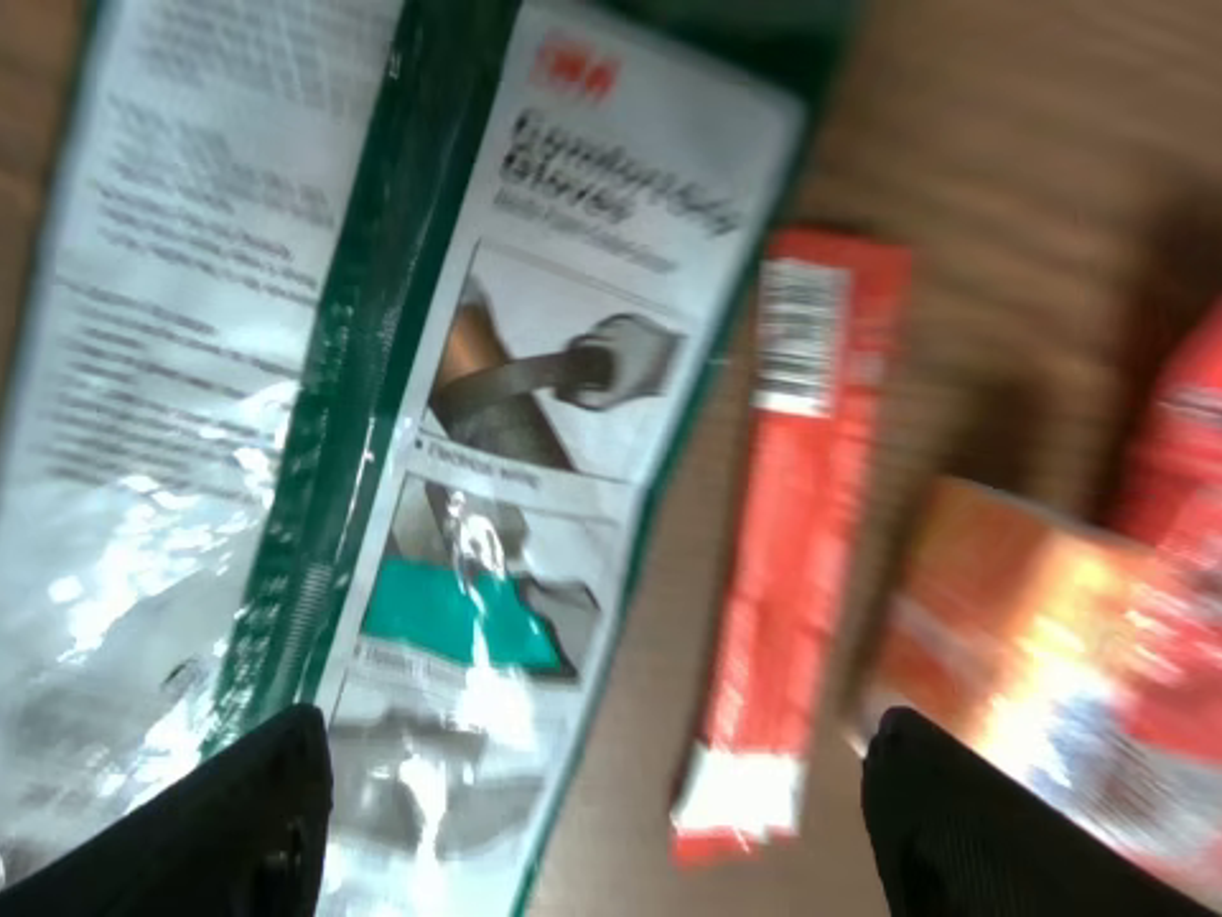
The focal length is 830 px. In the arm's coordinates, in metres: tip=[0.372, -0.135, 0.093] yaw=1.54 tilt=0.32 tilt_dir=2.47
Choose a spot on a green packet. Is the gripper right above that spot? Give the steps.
Green packet: pixel (413, 207)
Going straight down, the gripper lands at: (512, 543)
Offset right in the picture ≈ -0.018 m
Offset up in the picture ≈ 0.066 m
Picture right, in the arm's axes = (cos(yaw), sin(yaw)) = (cos(1.54), sin(1.54)) = (0.031, 1.000)
Picture up, in the arm's axes = (-sin(yaw), cos(yaw)) = (-1.000, 0.031)
Move = offset right · picture right + offset up · picture up = -0.018 · (0.031, 1.000) + 0.066 · (-1.000, 0.031) = (-0.067, -0.016) m
Goal = tip + move = (0.372, -0.135) + (-0.067, -0.016) = (0.305, -0.151) m
Distance to move = √((-0.067)² + (-0.016)²) = 0.069 m
Lined up (within 0.02 m)? 0.069 ≥ 0.02, so no
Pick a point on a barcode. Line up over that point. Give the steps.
Barcode: pixel (803, 289)
Going straight down, the gripper lands at: (512, 543)
Offset right in the picture ≈ 0.065 m
Offset up in the picture ≈ 0.053 m
Picture right, in the arm's axes = (cos(yaw), sin(yaw)) = (cos(1.54), sin(1.54)) = (0.031, 1.000)
Picture up, in the arm's axes = (-sin(yaw), cos(yaw)) = (-1.000, 0.031)
Move = offset right · picture right + offset up · picture up = 0.065 · (0.031, 1.000) + 0.053 · (-1.000, 0.031) = (-0.051, 0.067) m
Goal = tip + move = (0.372, -0.135) + (-0.051, 0.067) = (0.321, -0.068) m
Distance to move = √((-0.051)² + 0.067²) = 0.084 m
Lined up to begin with (within 0.02 m)? 0.084 ≥ 0.02, so no
